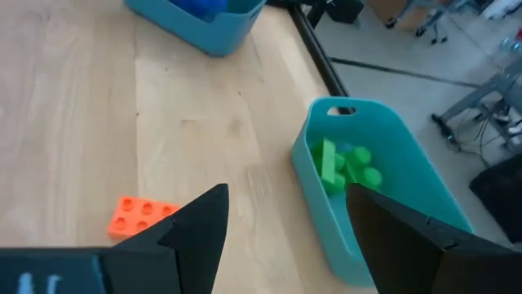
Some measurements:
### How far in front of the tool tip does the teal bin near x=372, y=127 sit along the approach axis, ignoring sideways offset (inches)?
around 9.5 inches

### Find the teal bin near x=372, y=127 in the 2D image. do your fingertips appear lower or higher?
lower

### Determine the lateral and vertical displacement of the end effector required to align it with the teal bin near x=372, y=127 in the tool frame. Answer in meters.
0.134 meters right; 0.042 meters down

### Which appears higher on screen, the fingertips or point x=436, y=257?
the fingertips

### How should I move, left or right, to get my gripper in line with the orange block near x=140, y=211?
left

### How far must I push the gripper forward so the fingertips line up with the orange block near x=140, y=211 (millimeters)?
around 87 millimeters

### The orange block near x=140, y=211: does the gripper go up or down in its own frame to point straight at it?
down

